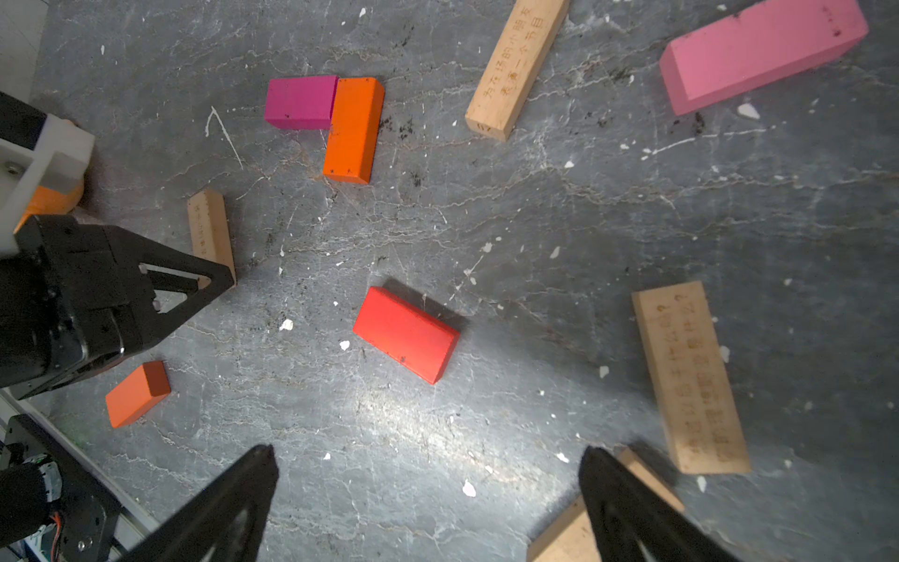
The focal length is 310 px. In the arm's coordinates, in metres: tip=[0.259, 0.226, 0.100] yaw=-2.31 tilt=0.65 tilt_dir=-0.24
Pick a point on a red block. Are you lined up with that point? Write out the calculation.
Red block: at (394, 326)
Where the gripper would land if lowered straight down: (489, 392)
Error right in the picture ≈ -0.053 m
Error up in the picture ≈ 0.034 m
Picture right, in the arm's axes = (cos(yaw), sin(yaw)) = (cos(-2.31), sin(-2.31)) = (-0.674, -0.739)
Picture up, in the arm's axes = (-sin(yaw), cos(yaw)) = (0.739, -0.674)
Move = error right × picture right + error up × picture up = -0.053 × (-0.674, -0.739) + 0.034 × (0.739, -0.674) = (0.061, 0.016) m
New position = tip + move = (0.259, 0.226) + (0.061, 0.016) = (0.320, 0.242) m
Length of the move = √(0.061² + 0.016²) = 0.063 m
Lined up (within 0.02 m)? 0.063 ≥ 0.02, so no
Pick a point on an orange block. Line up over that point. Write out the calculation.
Orange block: at (354, 118)
Where the gripper would land if lowered straight down: (489, 392)
Error right in the picture ≈ -0.082 m
Error up in the picture ≈ 0.158 m
Picture right, in the arm's axes = (cos(yaw), sin(yaw)) = (cos(-2.31), sin(-2.31)) = (-0.674, -0.739)
Picture up, in the arm's axes = (-sin(yaw), cos(yaw)) = (0.739, -0.674)
Move = error right × picture right + error up × picture up = -0.082 × (-0.674, -0.739) + 0.158 × (0.739, -0.674) = (0.172, -0.046) m
New position = tip + move = (0.259, 0.226) + (0.172, -0.046) = (0.431, 0.180) m
Length of the move = √(0.172² + (-0.046)²) = 0.178 m
Already lined up (within 0.02 m)? 0.178 ≥ 0.02, so no
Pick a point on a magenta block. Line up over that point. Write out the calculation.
Magenta block: at (301, 98)
Where the gripper would land if lowered straight down: (489, 392)
Error right in the picture ≈ -0.126 m
Error up in the picture ≈ 0.179 m
Picture right, in the arm's axes = (cos(yaw), sin(yaw)) = (cos(-2.31), sin(-2.31)) = (-0.674, -0.739)
Picture up, in the arm's axes = (-sin(yaw), cos(yaw)) = (0.739, -0.674)
Move = error right × picture right + error up × picture up = -0.126 × (-0.674, -0.739) + 0.179 × (0.739, -0.674) = (0.217, -0.028) m
New position = tip + move = (0.259, 0.226) + (0.217, -0.028) = (0.476, 0.198) m
Length of the move = √(0.217² + (-0.028)²) = 0.219 m
Already lined up (within 0.02 m)? 0.219 ≥ 0.02, so no
